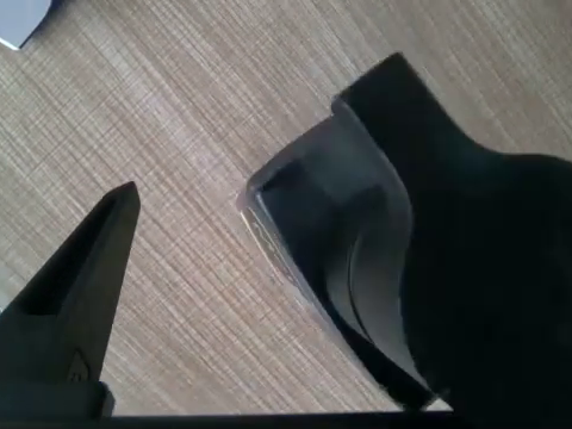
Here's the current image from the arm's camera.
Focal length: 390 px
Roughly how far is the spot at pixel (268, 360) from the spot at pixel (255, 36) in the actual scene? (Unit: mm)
Approximately 147 mm

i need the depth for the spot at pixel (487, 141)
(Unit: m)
Approximately 0.177 m

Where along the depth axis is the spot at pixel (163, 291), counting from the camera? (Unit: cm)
Approximately 17.8 cm

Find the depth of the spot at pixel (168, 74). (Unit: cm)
Approximately 16.4 cm

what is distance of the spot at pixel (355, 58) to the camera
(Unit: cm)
Approximately 16.9 cm

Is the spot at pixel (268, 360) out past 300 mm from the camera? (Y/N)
N

